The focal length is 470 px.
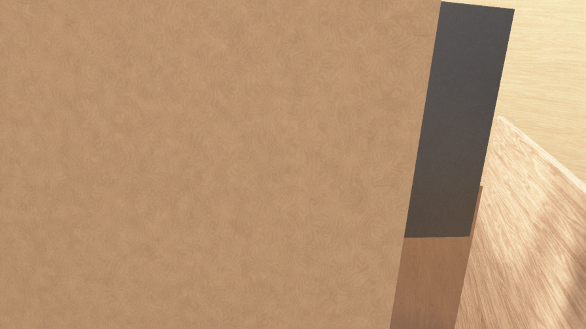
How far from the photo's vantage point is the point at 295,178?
411mm

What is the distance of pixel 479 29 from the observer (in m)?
0.71

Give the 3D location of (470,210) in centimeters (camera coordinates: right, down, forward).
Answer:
(30.0, 7.8, 79.7)

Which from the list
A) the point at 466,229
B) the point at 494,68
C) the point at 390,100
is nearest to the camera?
the point at 390,100

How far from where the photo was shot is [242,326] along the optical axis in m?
0.46

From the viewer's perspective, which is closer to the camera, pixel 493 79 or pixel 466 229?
pixel 493 79

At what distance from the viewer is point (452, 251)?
9.074 feet

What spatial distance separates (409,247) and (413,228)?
2078mm

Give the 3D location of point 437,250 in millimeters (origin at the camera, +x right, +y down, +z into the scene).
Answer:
(849, 504, 2766)

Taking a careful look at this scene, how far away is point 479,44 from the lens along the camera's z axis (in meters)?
0.71

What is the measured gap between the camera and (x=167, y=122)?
42.8 cm

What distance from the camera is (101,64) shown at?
0.43m

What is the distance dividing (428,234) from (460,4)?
36.6cm

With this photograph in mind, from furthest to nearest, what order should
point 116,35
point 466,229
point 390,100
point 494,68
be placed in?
point 466,229 → point 494,68 → point 116,35 → point 390,100

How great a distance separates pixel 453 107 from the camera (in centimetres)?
73.6

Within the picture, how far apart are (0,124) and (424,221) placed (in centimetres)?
61.3

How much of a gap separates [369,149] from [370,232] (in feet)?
0.24

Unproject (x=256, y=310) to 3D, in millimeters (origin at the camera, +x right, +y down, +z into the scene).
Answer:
(-35, 141, 454)

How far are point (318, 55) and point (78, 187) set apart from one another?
27.3 centimetres

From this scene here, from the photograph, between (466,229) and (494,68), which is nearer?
(494,68)

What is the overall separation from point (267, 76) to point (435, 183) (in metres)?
0.46

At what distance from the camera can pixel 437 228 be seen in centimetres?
79.4
